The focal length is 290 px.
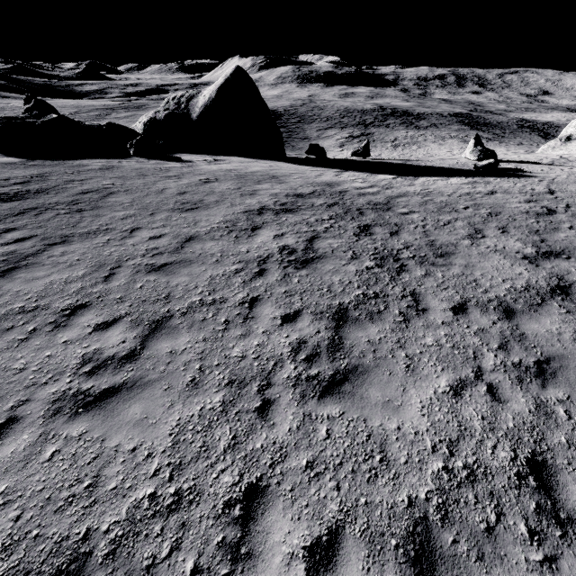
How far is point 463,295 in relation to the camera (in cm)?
746

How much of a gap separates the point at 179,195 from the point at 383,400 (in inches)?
458

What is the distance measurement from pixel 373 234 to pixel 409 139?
165ft

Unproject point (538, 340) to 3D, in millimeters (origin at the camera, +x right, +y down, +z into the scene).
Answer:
(5439, 1143, 6250)

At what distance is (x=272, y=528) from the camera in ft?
11.8

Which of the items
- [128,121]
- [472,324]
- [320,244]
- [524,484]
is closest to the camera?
[524,484]

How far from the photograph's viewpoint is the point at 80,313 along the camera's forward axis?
666 centimetres

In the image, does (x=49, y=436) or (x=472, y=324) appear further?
(x=472, y=324)

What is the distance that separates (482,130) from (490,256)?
231 ft

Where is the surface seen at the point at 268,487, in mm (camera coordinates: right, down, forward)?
(-266, 2740, 3959)

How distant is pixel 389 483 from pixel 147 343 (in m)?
5.03

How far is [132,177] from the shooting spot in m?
14.4

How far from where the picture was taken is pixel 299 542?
350cm

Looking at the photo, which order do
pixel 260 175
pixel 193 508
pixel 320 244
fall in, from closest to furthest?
pixel 193 508 → pixel 320 244 → pixel 260 175

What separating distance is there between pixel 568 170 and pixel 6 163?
1296 inches

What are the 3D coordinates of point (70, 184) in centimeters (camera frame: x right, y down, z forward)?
(-1005, -481, 1332)

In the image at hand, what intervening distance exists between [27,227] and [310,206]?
10.3 metres

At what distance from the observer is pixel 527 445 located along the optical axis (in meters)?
4.46

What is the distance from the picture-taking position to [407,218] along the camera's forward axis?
37.5ft

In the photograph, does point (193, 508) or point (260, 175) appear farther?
point (260, 175)

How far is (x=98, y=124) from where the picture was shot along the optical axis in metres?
22.5

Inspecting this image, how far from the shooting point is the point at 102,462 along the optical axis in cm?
418

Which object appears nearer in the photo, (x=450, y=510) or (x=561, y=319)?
(x=450, y=510)
